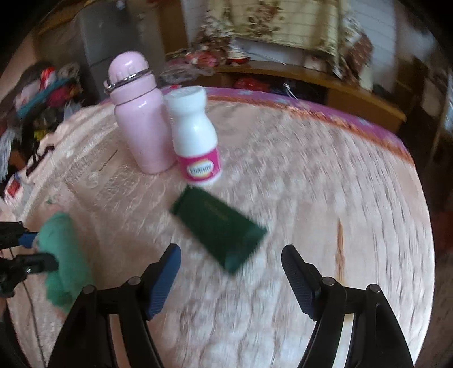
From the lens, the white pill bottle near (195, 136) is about 0.156 metres away.
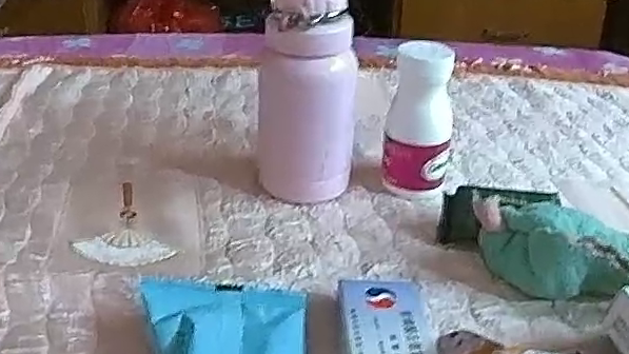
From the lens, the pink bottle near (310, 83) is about 0.414 metres away.
